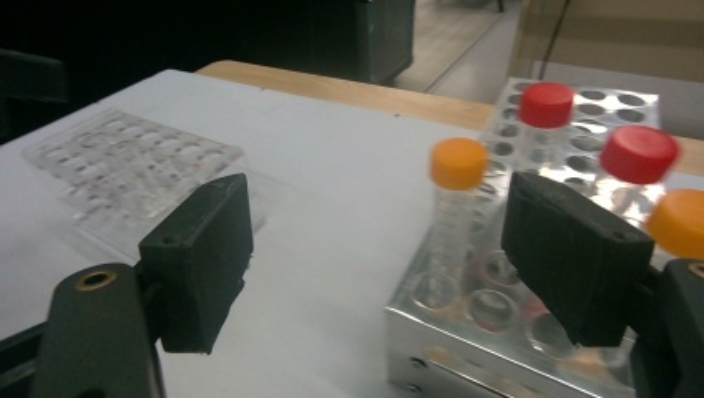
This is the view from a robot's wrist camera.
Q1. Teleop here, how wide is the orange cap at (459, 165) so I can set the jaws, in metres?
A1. Approximately 0.02m.

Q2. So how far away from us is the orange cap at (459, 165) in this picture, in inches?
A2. Estimated at 5in.

